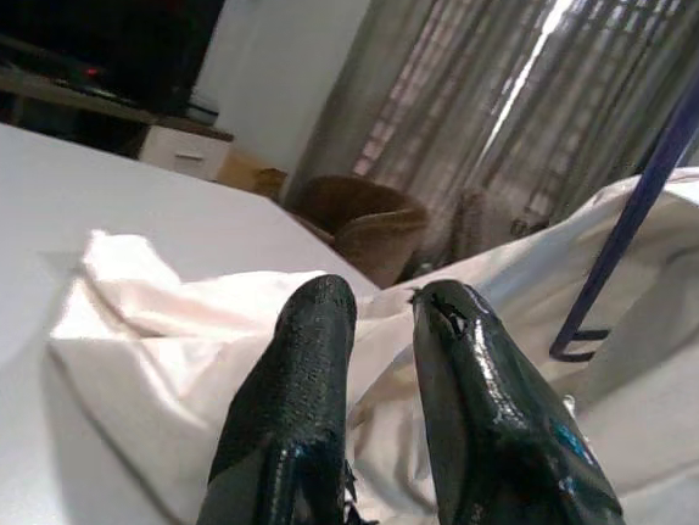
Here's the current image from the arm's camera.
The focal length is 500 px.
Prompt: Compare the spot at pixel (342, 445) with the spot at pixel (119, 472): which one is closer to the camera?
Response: spot at pixel (342, 445)

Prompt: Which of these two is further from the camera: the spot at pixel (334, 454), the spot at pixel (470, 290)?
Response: spot at pixel (470, 290)

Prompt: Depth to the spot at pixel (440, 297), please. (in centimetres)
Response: 8.5

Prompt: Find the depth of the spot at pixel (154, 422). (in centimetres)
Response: 23.0

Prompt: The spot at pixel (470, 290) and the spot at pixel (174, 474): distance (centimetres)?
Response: 18.8

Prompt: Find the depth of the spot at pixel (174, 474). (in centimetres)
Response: 22.0

